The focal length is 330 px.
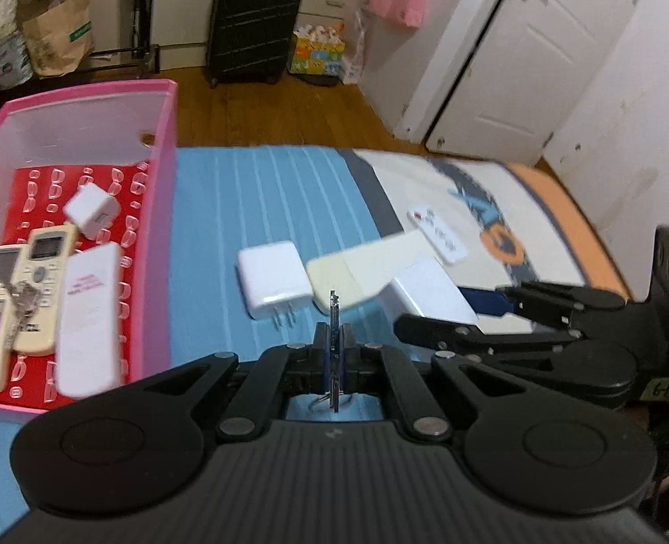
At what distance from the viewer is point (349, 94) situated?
1441 millimetres

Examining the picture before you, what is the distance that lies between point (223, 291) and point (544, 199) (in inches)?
22.30

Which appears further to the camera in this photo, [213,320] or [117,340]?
[213,320]

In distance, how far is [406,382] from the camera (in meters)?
0.08

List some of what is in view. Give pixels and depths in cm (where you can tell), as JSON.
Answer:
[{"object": "adapter", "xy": [433, 292], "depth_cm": 21.0}, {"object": "pink box", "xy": [168, 157]}, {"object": "long cream box", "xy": [363, 268], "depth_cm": 30.4}, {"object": "white flat pack", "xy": [90, 317], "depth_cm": 18.5}, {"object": "white cube charger", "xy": [90, 210], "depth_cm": 22.9}, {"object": "thin metal key", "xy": [332, 310]}]

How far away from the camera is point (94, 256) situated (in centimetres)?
21.1

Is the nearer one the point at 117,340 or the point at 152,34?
the point at 117,340

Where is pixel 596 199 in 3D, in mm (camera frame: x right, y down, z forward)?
(1362, -349, 1282)

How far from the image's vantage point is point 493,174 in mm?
519

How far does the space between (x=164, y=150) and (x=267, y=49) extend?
1.25 meters

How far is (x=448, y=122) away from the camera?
1234 millimetres

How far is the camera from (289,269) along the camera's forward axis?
0.27 meters

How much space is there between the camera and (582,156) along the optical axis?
4.287 feet

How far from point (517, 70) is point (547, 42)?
0.696ft

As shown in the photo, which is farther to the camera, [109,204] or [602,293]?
[109,204]

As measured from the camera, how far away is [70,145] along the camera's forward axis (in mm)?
247

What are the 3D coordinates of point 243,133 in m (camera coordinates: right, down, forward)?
(-0.322, -0.487, 1.067)

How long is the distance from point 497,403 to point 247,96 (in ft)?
4.68
